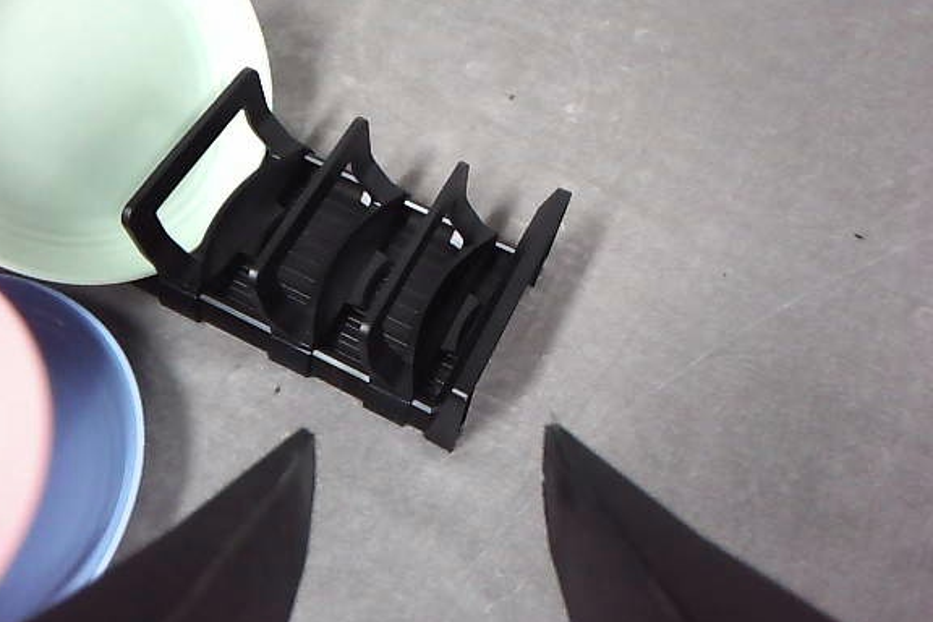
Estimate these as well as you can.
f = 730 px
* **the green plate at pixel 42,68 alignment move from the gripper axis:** left: 18.4 cm and up: 3.8 cm
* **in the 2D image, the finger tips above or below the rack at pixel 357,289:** below
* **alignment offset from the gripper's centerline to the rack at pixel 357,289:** left: 3.8 cm and down: 7.5 cm
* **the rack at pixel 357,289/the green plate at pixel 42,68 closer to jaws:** the rack
